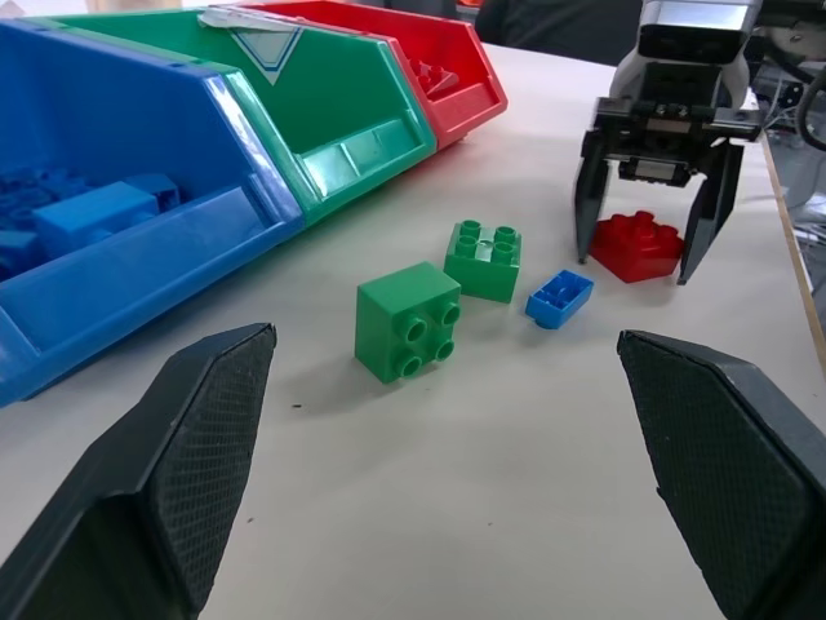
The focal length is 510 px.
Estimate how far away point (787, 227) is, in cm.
31.2
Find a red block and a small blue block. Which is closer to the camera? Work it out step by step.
Red block: at (636, 246), depth ≈ 23.8 cm
Small blue block: at (559, 296), depth ≈ 21.4 cm
Comparison: 21.4 < 23.8
Closer to the camera: small blue block
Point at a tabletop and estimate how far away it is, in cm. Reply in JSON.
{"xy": [516, 428], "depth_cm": 16.6}
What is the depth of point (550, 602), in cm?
11.8
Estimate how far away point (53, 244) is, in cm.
15.7
